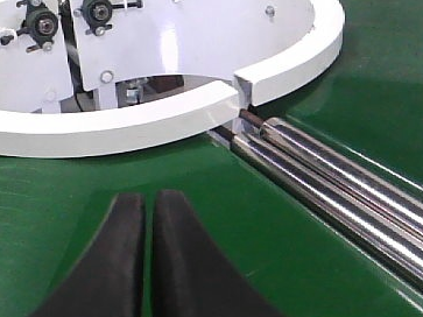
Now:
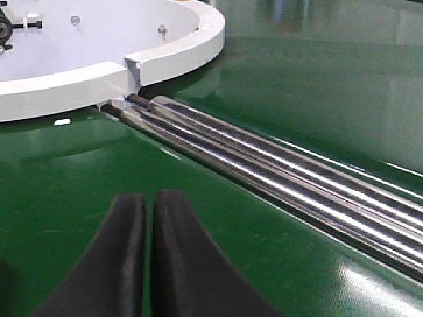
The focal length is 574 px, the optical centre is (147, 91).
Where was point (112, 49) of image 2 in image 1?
[214, 28]
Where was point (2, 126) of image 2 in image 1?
[112, 157]
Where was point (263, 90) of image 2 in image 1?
[390, 110]
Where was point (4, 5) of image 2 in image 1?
out of view
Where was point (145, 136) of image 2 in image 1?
[258, 174]
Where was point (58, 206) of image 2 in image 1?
hidden
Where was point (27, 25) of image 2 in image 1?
[127, 4]
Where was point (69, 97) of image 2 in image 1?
[179, 126]
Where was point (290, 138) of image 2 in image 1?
out of view
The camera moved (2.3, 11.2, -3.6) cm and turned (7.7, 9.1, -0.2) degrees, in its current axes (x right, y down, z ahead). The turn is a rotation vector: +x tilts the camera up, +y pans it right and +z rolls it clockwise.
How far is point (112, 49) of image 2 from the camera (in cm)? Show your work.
In image 1: (214, 28)
Lens distortion: small
Without the rotation = (214, 28) rotated by (-7.7, -9.1, 0.2) degrees = (122, 106)
Shift in y = 106 − 49 = 57 px
Pixels from centre = 106 − 91 = 15 px
Depth = (focal length × move down − pixels from centre × move ahead) / shift = (574 × 11.2 − 15 × (-3.6)) / 57 = (6428.8 − (-54)) / 57 = 6482.8 / 57 = 113.7 cm
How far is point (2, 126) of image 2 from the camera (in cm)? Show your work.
In image 1: (112, 157)
Lens distortion: small
Without the rotation = (112, 157) rotated by (-7.7, -9.1, 0.2) degrees = (16, 239)
Shift in y = 239 − 126 = 113 px
Pixels from centre = 239 − 91 = 148 px
Depth = (focal length × move down − pixels from centre × move ahead) / shift = (574 × 11.2 − 148 × (-3.6)) / 113 = (6428.8 − (-532.8)) / 113 = 6961.6 / 113 = 61.6 cm
